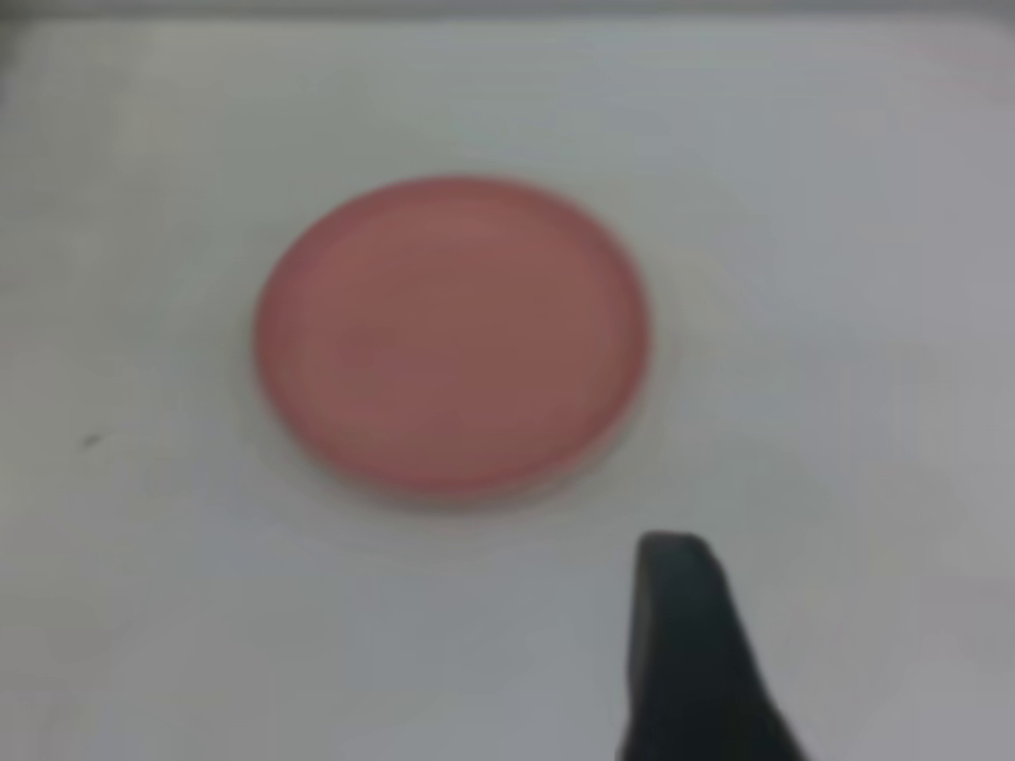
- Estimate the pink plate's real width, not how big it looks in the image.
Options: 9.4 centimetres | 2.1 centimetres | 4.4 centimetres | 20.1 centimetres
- 20.1 centimetres
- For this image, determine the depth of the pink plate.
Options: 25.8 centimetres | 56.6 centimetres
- 56.6 centimetres
